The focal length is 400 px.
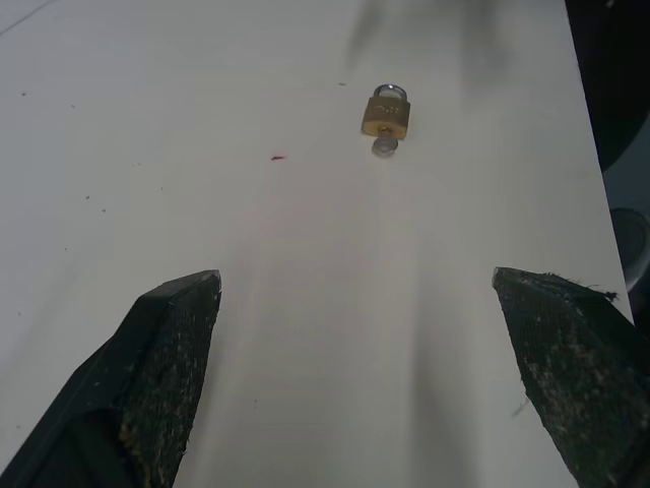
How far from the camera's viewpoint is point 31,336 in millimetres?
151

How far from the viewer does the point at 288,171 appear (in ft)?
0.67

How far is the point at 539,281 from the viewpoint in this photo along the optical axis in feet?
0.29

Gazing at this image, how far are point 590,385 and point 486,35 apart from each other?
0.29 m

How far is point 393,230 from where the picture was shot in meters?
0.18

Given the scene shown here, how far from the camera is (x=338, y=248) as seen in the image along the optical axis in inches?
6.98

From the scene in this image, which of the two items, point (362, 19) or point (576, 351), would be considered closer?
point (576, 351)

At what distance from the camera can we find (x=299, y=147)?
0.698 ft

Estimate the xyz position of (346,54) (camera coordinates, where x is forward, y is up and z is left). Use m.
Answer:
(0.268, 0.129, -0.015)

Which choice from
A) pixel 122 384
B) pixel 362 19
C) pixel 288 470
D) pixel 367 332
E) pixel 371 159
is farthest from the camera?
pixel 362 19

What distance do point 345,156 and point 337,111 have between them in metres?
0.04

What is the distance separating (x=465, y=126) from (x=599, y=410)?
0.625ft

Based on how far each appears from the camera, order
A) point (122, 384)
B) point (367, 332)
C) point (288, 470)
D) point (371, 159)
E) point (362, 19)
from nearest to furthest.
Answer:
point (122, 384), point (288, 470), point (367, 332), point (371, 159), point (362, 19)

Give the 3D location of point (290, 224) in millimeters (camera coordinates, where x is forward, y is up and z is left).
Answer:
(184, 10, 15)

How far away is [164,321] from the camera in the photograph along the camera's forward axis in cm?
7.0

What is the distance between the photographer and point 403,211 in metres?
0.19

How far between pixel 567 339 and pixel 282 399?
0.314ft

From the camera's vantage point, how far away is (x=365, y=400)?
0.464ft

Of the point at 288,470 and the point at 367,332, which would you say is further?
the point at 367,332

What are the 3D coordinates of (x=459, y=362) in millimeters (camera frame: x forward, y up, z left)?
(150, -44, -51)

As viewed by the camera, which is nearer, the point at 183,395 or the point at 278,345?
the point at 183,395

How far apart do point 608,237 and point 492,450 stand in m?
0.12
